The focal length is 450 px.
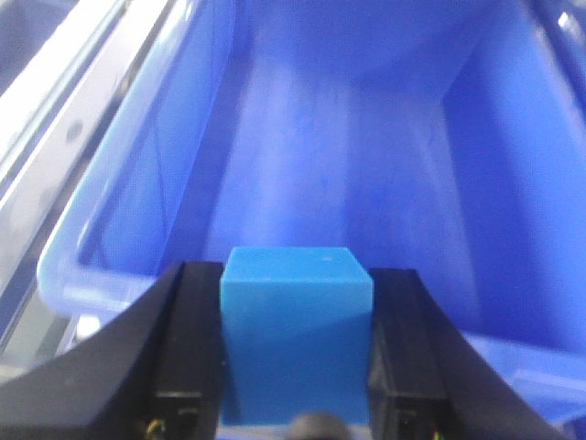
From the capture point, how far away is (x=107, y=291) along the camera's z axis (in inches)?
8.57

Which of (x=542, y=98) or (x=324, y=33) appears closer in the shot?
(x=542, y=98)

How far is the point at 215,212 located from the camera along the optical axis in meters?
0.454

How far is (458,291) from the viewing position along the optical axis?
0.448 m

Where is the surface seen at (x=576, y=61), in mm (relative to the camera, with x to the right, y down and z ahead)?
(279, -130, 432)

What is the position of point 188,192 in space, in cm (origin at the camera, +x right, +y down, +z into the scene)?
(-9.7, -0.6, 46.3)

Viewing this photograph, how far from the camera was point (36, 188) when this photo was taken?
0.419 metres

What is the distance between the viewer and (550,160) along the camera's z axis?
1.276 feet

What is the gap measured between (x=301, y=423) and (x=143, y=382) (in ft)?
0.172

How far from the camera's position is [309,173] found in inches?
20.24

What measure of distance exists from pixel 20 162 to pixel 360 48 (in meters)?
0.418

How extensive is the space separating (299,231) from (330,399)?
0.356 meters

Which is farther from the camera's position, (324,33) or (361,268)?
(324,33)

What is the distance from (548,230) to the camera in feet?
1.224

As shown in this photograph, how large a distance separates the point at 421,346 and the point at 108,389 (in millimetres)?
56

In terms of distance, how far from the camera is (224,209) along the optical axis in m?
0.459

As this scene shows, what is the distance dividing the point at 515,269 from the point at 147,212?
0.318 meters

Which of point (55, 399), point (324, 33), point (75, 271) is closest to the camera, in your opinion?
point (55, 399)

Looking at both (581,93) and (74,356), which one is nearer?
(74,356)

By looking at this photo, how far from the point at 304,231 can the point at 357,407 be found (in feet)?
1.173

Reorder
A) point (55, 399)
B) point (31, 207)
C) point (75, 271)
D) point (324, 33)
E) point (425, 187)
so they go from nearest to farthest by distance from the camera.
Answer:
point (55, 399), point (75, 271), point (31, 207), point (425, 187), point (324, 33)

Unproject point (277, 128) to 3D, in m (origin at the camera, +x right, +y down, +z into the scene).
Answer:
(-0.005, -0.086, 0.552)

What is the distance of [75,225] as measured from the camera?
9.24 inches
